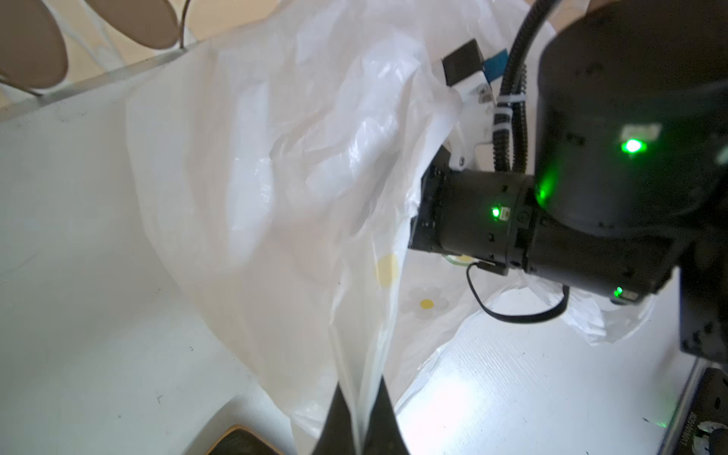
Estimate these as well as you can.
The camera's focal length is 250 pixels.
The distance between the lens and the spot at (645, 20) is 7 cm.
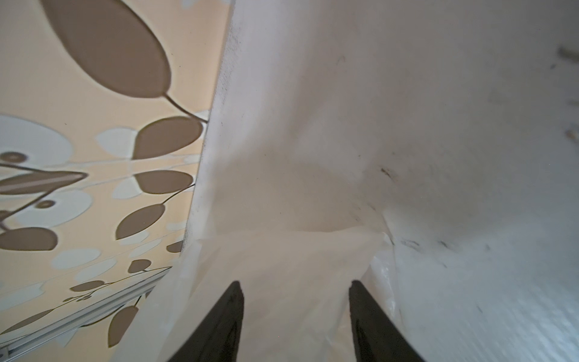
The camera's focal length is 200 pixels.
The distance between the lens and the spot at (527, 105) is 7 cm.
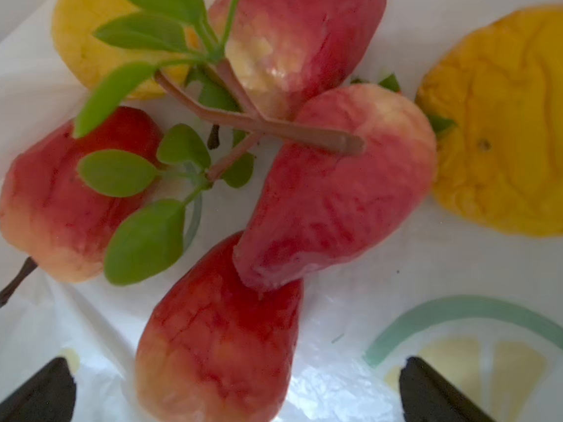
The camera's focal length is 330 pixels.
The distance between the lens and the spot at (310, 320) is 14 cm.
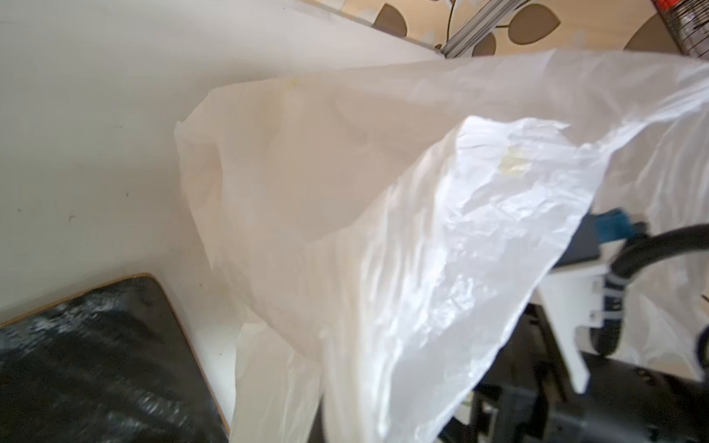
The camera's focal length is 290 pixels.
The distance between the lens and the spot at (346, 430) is 7 cm.
